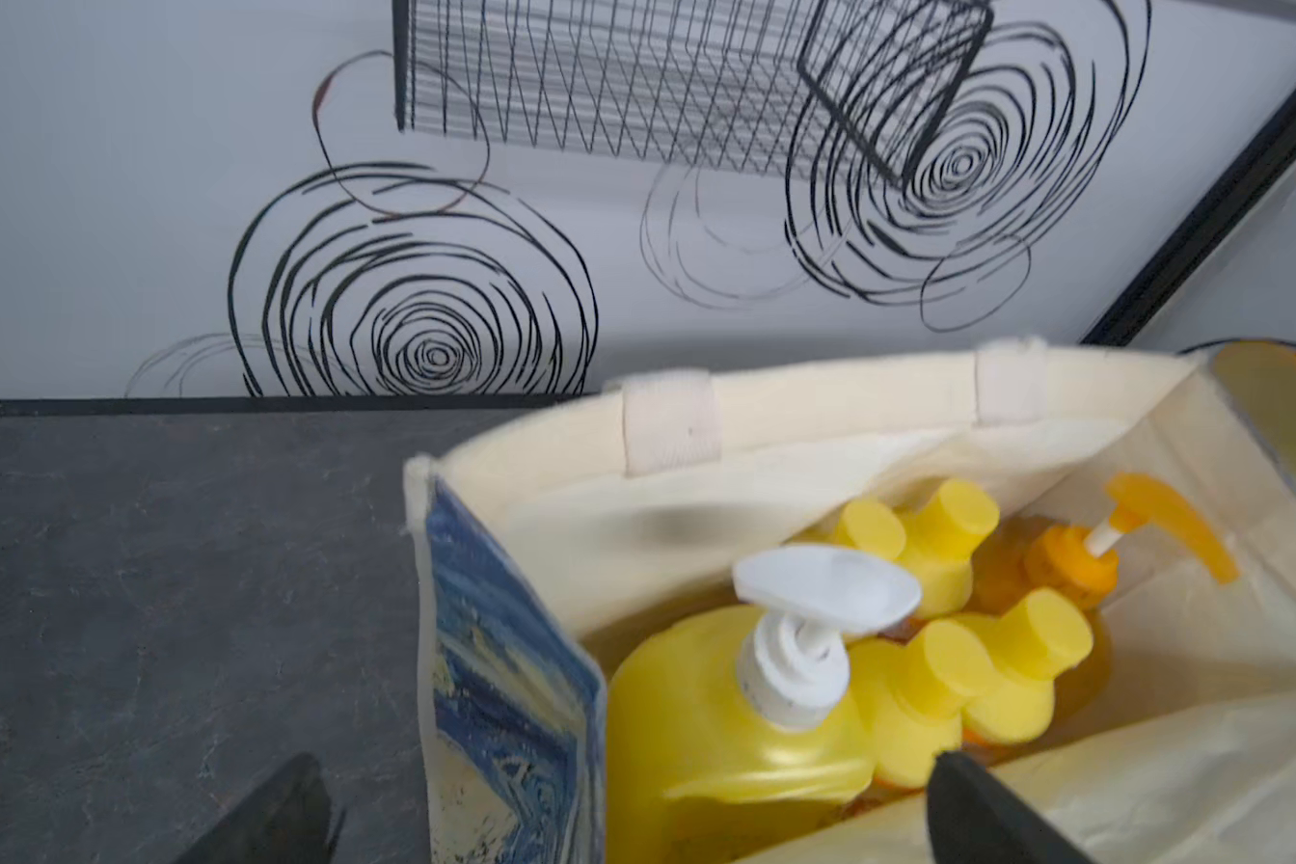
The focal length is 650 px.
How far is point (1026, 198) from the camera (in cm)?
62.1
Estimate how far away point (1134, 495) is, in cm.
28.3
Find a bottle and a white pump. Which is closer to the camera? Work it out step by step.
Bottle: pixel (1039, 637), depth ≈ 25.3 cm
White pump: pixel (826, 589), depth ≈ 18.9 cm
Comparison: 18.9 < 25.3
Closer: white pump
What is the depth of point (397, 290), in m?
0.56
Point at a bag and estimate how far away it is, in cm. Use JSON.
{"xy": [1282, 722], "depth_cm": 23.4}
